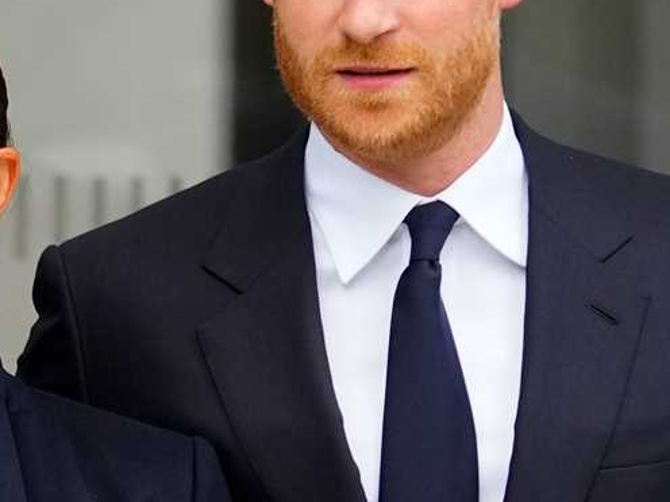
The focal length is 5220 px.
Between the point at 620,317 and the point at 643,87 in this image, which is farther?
the point at 643,87

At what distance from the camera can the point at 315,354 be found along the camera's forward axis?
5.31m

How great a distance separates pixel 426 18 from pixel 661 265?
43 centimetres

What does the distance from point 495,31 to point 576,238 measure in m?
0.24

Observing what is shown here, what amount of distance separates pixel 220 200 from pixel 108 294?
8.2 inches

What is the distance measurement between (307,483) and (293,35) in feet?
1.51

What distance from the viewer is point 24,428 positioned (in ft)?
17.0

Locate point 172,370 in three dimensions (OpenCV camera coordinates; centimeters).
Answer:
(-17, 12, 545)

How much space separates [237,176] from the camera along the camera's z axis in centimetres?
576

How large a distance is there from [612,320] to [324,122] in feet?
1.18

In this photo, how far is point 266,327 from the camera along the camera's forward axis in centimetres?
539

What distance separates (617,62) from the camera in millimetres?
10793

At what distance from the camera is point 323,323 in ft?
17.8

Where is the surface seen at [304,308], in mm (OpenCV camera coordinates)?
(-31, 59, 5384)

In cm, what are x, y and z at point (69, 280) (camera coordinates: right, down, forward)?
(-28, 3, 560)

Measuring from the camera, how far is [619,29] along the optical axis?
10817 mm

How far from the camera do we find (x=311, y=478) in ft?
17.2

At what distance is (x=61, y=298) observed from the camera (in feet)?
18.3

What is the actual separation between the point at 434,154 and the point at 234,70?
16.7 feet

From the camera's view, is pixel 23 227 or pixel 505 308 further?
pixel 23 227
